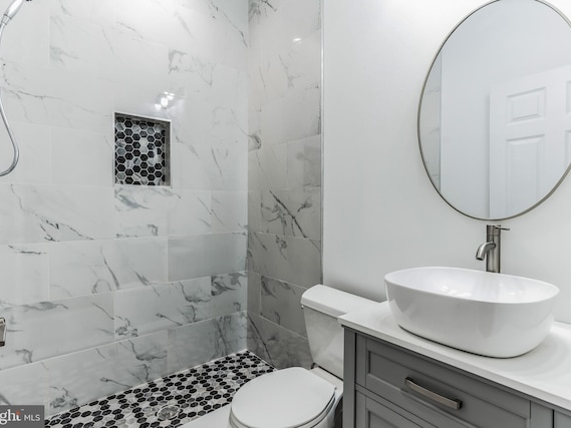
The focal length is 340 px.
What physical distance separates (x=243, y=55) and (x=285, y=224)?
130 centimetres

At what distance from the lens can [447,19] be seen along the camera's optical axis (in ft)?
4.28

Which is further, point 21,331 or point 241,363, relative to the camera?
point 241,363

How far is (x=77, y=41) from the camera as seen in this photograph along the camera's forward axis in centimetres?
186

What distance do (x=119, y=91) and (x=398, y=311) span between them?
1.91 m

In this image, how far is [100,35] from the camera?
1.92 m

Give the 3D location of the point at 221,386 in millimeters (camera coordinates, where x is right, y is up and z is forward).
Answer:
(-394, -1066, 2096)

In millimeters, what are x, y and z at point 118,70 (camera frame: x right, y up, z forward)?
(-959, 828, 1977)

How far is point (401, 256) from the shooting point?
1495 mm

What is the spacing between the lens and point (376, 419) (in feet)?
3.47

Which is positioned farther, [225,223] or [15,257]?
[225,223]

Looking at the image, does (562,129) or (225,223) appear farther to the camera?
(225,223)

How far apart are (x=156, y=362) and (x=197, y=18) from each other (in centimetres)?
224

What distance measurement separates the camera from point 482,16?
1195 mm

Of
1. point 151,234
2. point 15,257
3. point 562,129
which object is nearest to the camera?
point 562,129

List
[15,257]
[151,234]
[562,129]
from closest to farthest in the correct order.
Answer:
1. [562,129]
2. [15,257]
3. [151,234]

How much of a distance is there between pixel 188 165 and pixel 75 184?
2.10 feet

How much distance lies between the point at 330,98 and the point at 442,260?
104cm

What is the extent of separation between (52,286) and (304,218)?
1406mm

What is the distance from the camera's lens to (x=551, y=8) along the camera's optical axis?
1040 mm

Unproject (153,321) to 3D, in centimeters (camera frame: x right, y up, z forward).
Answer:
(-83, -67, 214)

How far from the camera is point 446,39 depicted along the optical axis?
4.26 ft

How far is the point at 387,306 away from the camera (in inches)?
49.8
